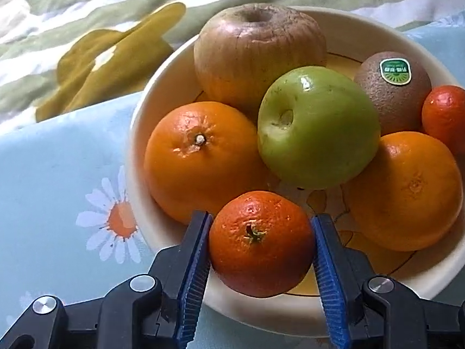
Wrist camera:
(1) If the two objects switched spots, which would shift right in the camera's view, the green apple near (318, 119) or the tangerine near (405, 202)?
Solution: the green apple
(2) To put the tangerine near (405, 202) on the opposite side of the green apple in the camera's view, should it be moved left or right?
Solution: left
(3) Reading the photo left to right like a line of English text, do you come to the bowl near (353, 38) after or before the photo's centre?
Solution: after
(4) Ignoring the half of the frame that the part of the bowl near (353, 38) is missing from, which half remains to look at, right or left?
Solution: right
